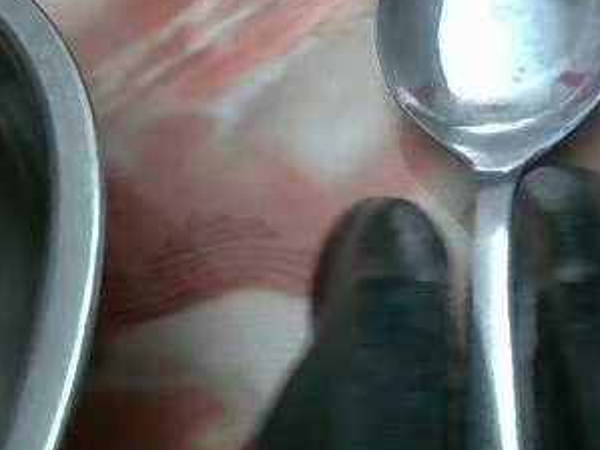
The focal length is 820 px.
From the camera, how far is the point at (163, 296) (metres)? I'd estimate 0.123 m.
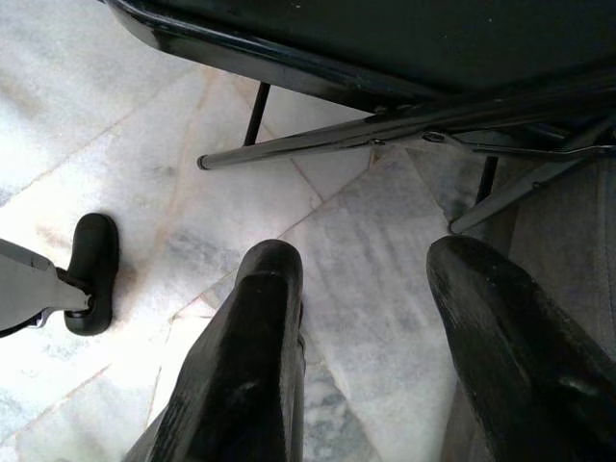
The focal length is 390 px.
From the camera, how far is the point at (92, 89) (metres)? I'd estimate 0.626 m.
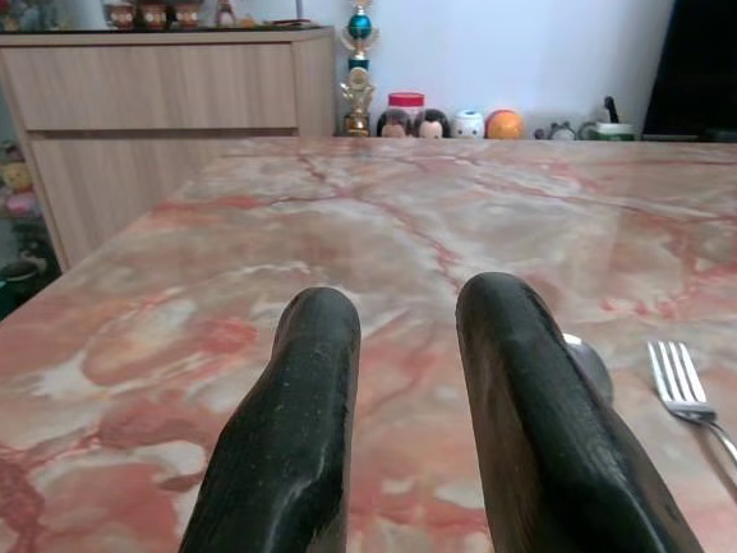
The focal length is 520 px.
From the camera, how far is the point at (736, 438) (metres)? I'd estimate 0.246 m.
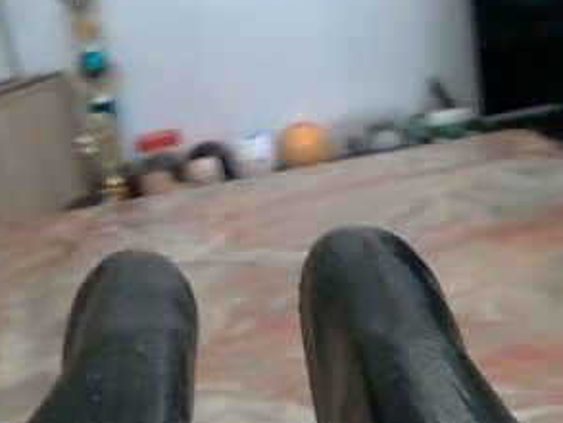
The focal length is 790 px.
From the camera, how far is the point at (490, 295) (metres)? I'd estimate 0.562 m.
